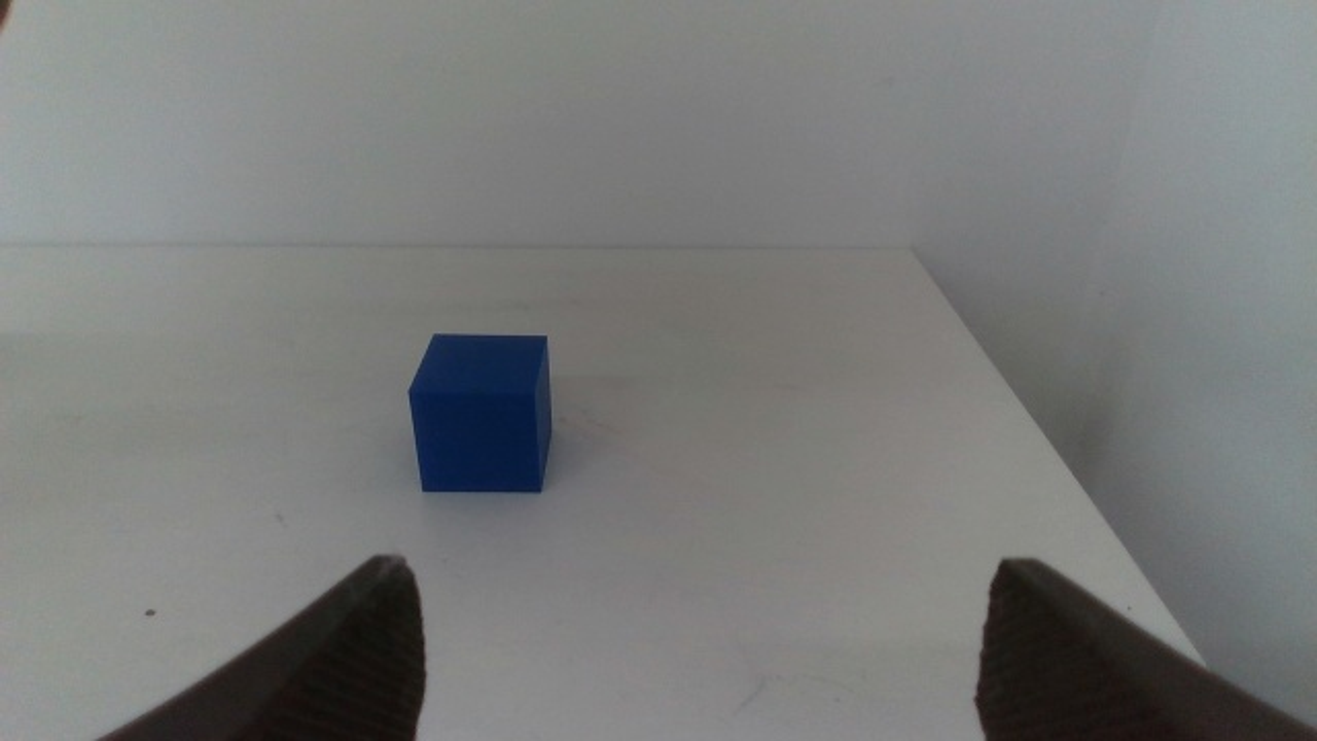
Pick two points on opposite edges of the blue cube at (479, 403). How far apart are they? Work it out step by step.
Actual size ≈ 6.8 cm
Edges: (479, 336), (479, 490)
Size in pixels = 490 − 336 = 154 px
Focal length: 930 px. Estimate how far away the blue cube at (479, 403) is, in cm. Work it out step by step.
Depth = focal length × actual size ÷ size in pixels = 930 × 6.8 ÷ 154 = 41.1 cm
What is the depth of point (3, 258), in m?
0.61
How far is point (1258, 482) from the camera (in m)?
0.51
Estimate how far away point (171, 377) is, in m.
0.48
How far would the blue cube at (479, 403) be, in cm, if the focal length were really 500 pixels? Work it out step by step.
Depth = focal length × actual size ÷ size in pixels = 500 × 6.8 ÷ 154 = 22.1 cm
